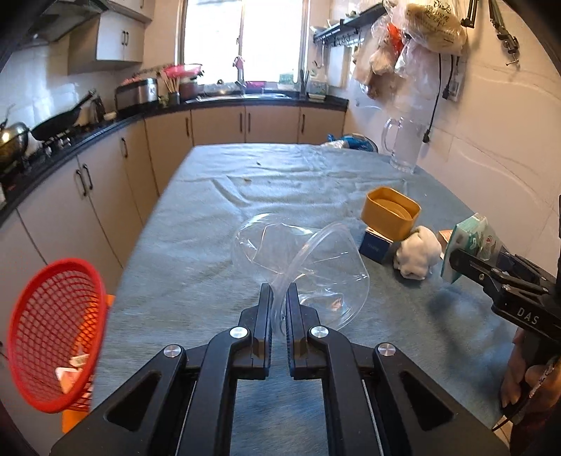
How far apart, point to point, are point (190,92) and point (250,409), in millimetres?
1866 mm.
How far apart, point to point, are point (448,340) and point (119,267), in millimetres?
1320 mm.
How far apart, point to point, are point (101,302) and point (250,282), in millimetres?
159 mm.
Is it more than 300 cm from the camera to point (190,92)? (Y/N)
N.
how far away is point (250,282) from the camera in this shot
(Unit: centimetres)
20.3 cm.
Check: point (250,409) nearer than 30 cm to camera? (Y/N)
Y.
